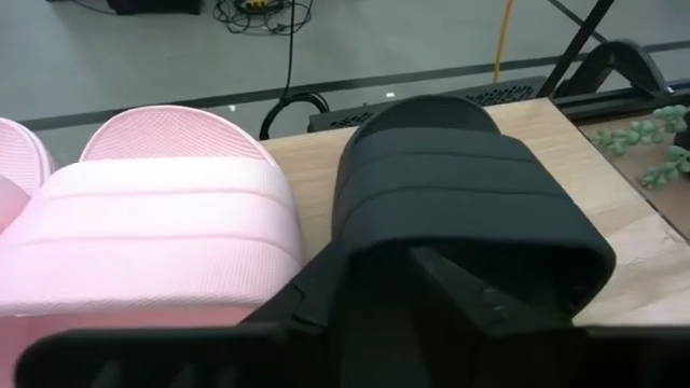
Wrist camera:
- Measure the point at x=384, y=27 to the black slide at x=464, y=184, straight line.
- They're about 83.3 inches apart.
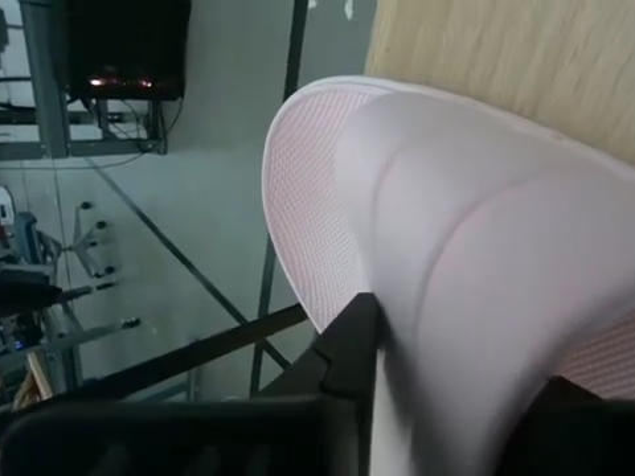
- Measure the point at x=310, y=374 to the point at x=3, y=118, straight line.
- They're about 108.4 inches apart.
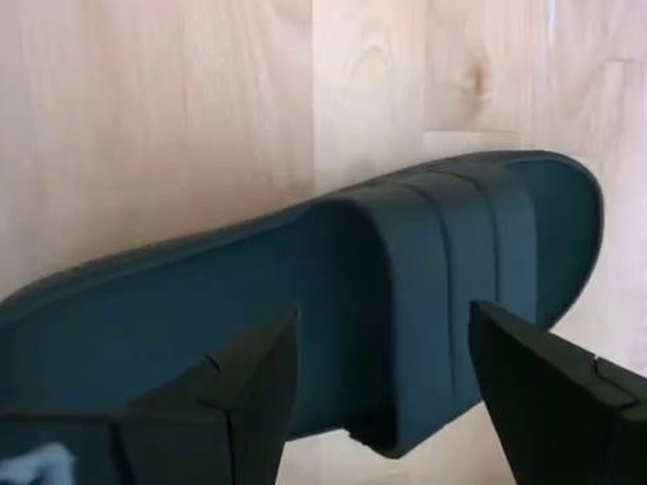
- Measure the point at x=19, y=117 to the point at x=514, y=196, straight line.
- They're about 6.9 inches apart.
